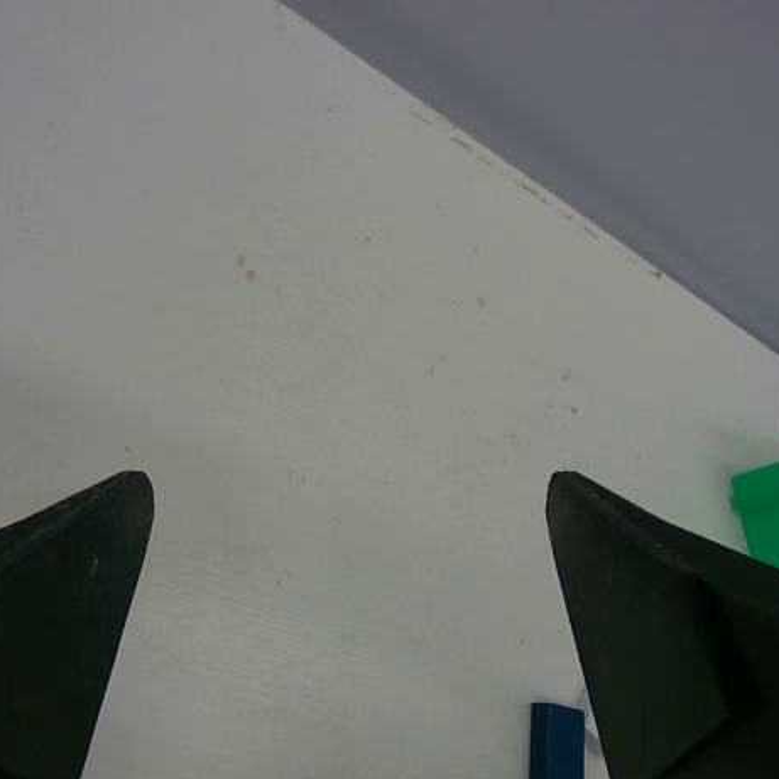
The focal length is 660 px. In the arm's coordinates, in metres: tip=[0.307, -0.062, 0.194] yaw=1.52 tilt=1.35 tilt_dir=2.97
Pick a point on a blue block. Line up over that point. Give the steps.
Blue block: at (558, 727)
Where the gripper would land: (156, 638)
Offset right in the image ≈ 0.231 m
Offset up in the image ≈ -0.034 m
Image right, in the arm's axes = (cos(yaw), sin(yaw)) = (cos(1.52), sin(1.52)) = (0.051, 0.999)
Image up, in the arm's axes = (-sin(yaw), cos(yaw)) = (-0.999, 0.051)
Move = offset right · image right + offset up · image up = 0.231 · (0.051, 0.999) + (-0.034) · (-0.999, 0.051) = (0.046, 0.229) m
Goal = tip + move = (0.307, -0.062) + (0.046, 0.229) = (0.353, 0.167) m
Distance to move = √(0.046² + 0.229²) = 0.234 m
Lined up to begin with (within 0.02 m)? 0.234 ≥ 0.02, so no
